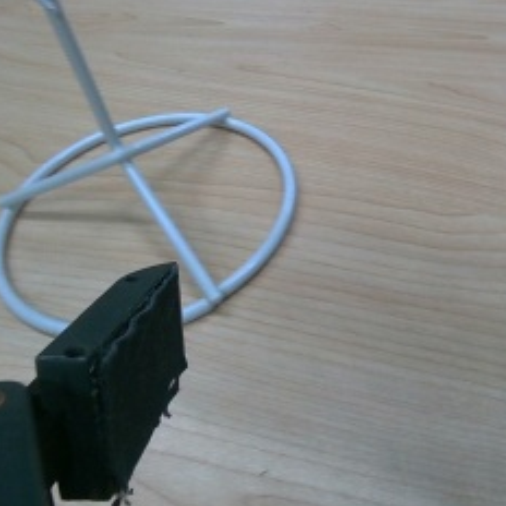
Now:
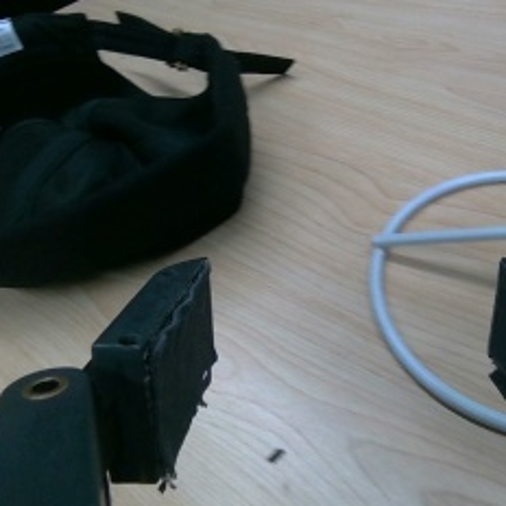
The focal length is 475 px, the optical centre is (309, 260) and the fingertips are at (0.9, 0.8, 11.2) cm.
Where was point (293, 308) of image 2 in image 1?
out of view
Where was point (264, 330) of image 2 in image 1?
out of view
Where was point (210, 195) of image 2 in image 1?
out of view
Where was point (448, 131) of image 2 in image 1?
[107, 93]
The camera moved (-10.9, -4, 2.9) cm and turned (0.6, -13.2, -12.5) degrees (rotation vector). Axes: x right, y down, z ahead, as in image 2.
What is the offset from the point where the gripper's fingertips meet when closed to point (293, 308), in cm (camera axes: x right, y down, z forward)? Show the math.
Same point in image 1: out of view, so can't triangulate
Depth by eye ≈ 20.2 cm
Right of the camera = (x - centre x) × depth / focal length = (293 - 309) × 20.2 / 475 = -0.7 cm
Down from the camera = (y - centre y) × depth / focal length = (308 - 260) × 20.2 / 475 = 2.0 cm
From the fingertips = (right, down, depth) - fingertips = (-0.7, 2.0, 20.2) - (0.9, 0.8, 11.2) = (-1.6, 1.2, 9.0) cm
If I closed now, would that point be between the fingertips? no
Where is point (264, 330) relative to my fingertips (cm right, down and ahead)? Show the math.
Same point in image 1: out of view, so can't triangulate
Depth by eye ≈ 19.6 cm
Right of the camera = (x - centre x) × depth / focal length = (264 - 309) × 19.6 / 475 = -1.9 cm
Down from the camera = (y - centre y) × depth / focal length = (330 - 260) × 19.6 / 475 = 2.9 cm
From the fingertips = (right, down, depth) - fingertips = (-1.9, 2.9, 19.6) - (0.9, 0.8, 11.2) = (-2.8, 2.1, 8.4) cm
If I closed now, would that point be between the fingertips? no
